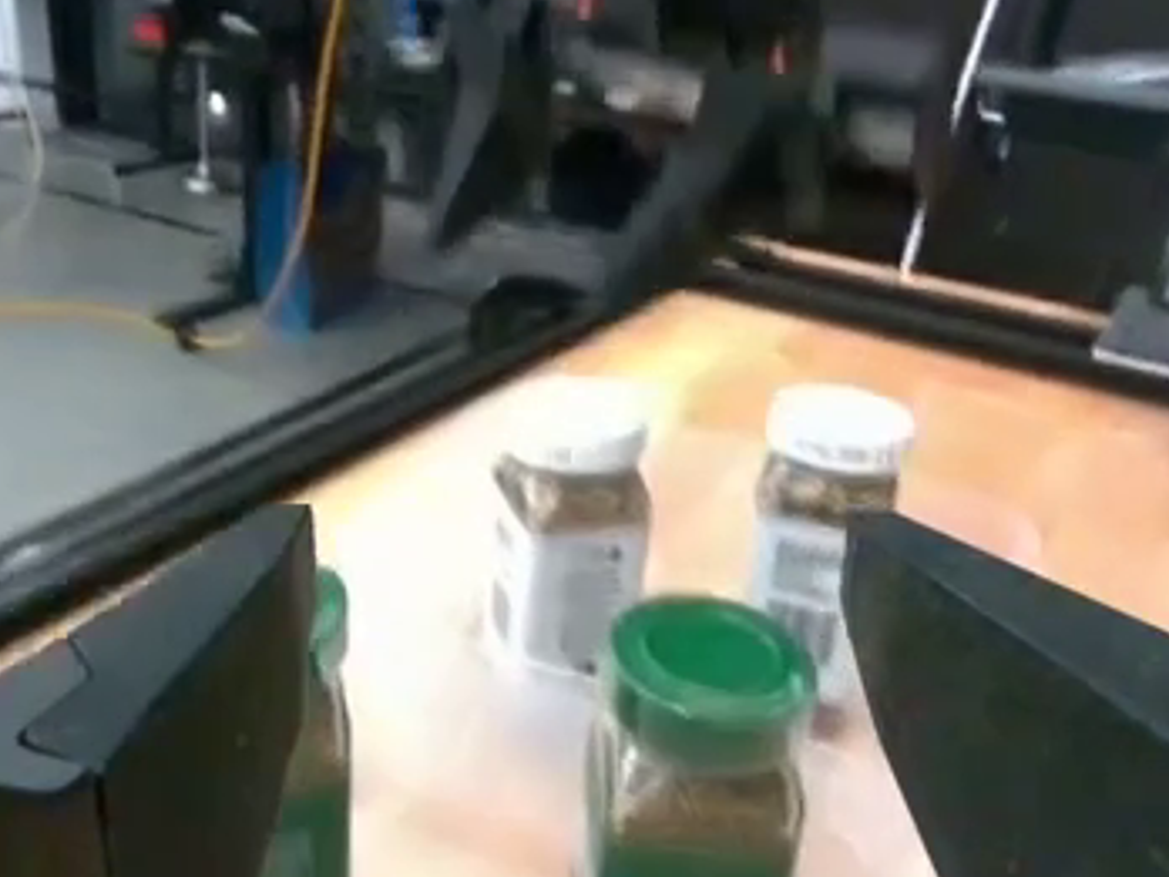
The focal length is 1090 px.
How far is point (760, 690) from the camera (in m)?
0.23
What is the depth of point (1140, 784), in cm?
6.5
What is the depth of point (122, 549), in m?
0.44
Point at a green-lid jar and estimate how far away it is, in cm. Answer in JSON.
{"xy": [707, 677], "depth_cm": 23.1}
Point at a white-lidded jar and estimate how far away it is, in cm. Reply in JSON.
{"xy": [572, 502], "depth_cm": 32.5}
